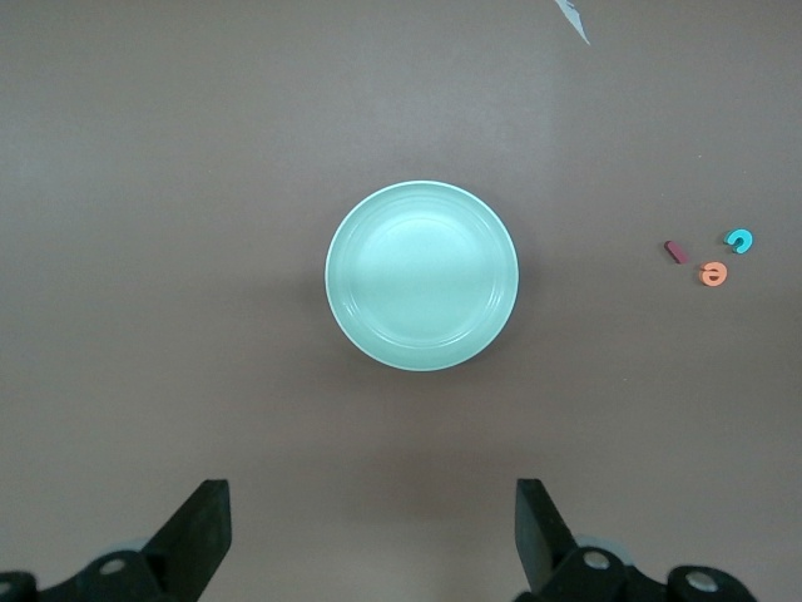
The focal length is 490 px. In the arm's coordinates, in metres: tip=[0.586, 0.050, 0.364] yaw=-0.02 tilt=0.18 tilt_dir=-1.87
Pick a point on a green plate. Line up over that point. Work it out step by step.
Green plate: pixel (422, 277)
Where the gripper would land: (412, 276)
Gap right in the image ≈ 0.011 m
Gap up in the image ≈ -0.001 m
Image right, in the arm's axes = (cos(yaw), sin(yaw)) = (cos(-0.02), sin(-0.02)) = (1.000, -0.020)
Image up, in the arm's axes = (-sin(yaw), cos(yaw)) = (0.020, 1.000)
Move = gap right × image right + gap up × image up = 0.011 × (1.000, -0.020) + (-0.001) × (0.020, 1.000) = (0.011, -0.001) m
Target = tip + move = (0.586, 0.050) + (0.011, -0.001) = (0.597, 0.049) m
Length of the move = √(0.011² + (-0.001)²) = 0.011 m
Lined up before the move (within 0.02 m)? 0.011 < 0.02, so yes
